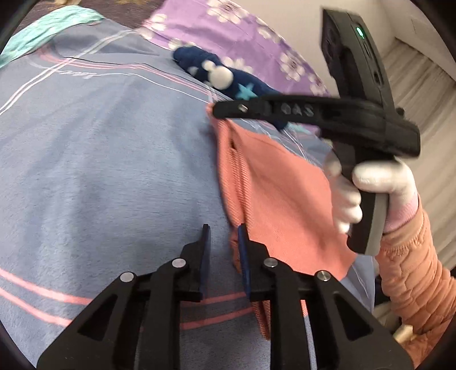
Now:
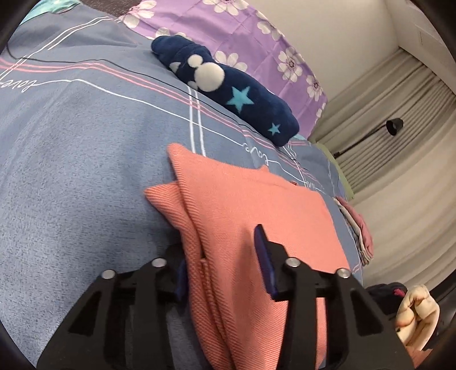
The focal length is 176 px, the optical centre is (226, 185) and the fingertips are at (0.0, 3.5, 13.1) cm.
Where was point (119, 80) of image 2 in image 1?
[160, 77]
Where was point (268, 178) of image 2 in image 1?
[271, 141]
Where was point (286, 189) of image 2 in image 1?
[286, 154]
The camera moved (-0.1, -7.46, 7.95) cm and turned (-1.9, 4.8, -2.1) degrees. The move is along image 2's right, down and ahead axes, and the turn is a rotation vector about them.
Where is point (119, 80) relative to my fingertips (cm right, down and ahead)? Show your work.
In image 1: (160, 77)
Lens distortion: too large to triangulate
Depth ≈ 14.5 cm
Right of the camera ≈ -12.1 cm
Down from the camera ≈ -11.9 cm
Offset = (right, down, depth) - fingertips = (-12.1, -11.9, 14.5) - (0.0, 3.5, 13.1) = (-12.1, -15.4, 1.4) cm
Is that point where the fingertips would close? no
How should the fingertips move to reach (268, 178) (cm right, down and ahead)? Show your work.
In image 1: (271, 141)
Lens distortion: small
Without the rotation = (271, 141) rotated by (1.9, -4.8, 2.1) degrees = (258, 137)
Disparity in y = 137 - 178 = -41 px
Pixels from centre = 137 - 185 = -48 px
Depth = (focal length · move down - pixels from centre · move ahead) / disparity = (176 · (-7.46) - (-48) · 7.95) / (-41) = (-1312.96 - (-381.6)) / (-41) = -931.36 / (-41) = 22.7 cm
Right of the camera = (x - centre x) · depth / focal length = (268 - 226) · 22.7 / 176 = 5.4 cm
Down from the camera = (y - centre y) · depth / focal length = (178 - 185) · 22.7 / 176 = -0.9 cm
Offset = (right, down, depth) - fingertips = (5.4, -0.9, 22.7) - (0.0, 3.5, 13.1) = (5.4, -4.4, 9.6) cm
Is that point where the fingertips would close? no
